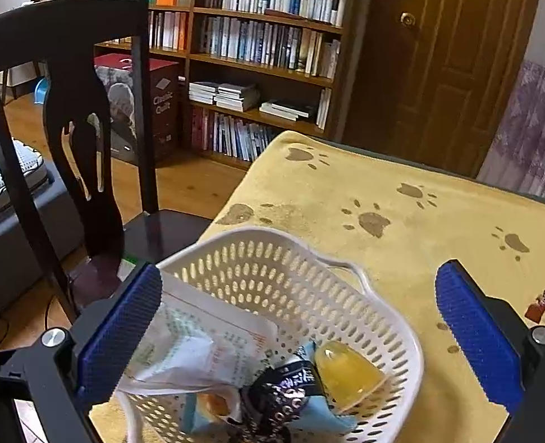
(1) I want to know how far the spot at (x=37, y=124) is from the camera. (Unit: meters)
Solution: The distance from the camera to the spot at (x=37, y=124) is 2.020 m.
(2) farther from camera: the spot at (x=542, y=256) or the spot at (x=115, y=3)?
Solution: Of the spot at (x=542, y=256) and the spot at (x=115, y=3), the one sitting further away is the spot at (x=115, y=3).
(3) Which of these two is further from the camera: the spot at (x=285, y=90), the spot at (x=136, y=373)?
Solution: Between the spot at (x=285, y=90) and the spot at (x=136, y=373), the one lying at greater depth is the spot at (x=285, y=90).
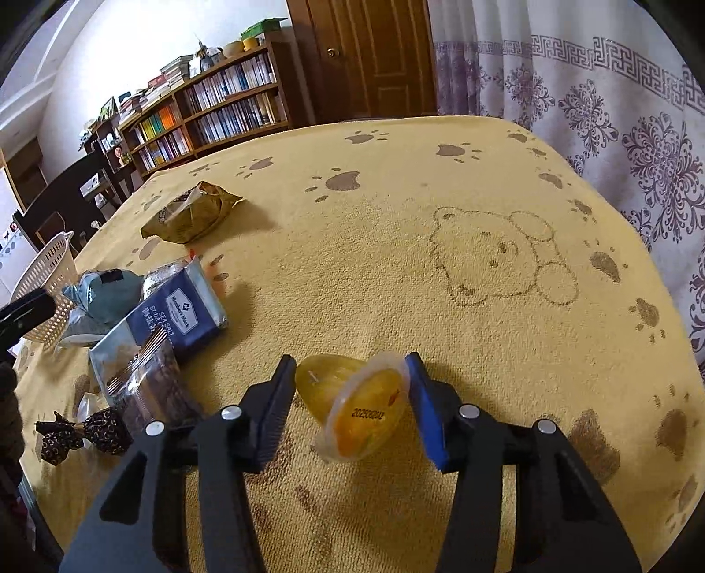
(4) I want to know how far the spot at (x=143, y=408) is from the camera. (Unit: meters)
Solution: The distance from the camera to the spot at (x=143, y=408) is 0.106 m.
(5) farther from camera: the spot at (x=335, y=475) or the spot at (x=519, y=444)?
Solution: Of the spot at (x=335, y=475) and the spot at (x=519, y=444), the one sitting further away is the spot at (x=335, y=475).
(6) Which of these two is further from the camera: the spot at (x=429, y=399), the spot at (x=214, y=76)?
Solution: Between the spot at (x=429, y=399) and the spot at (x=214, y=76), the one lying at greater depth is the spot at (x=214, y=76).
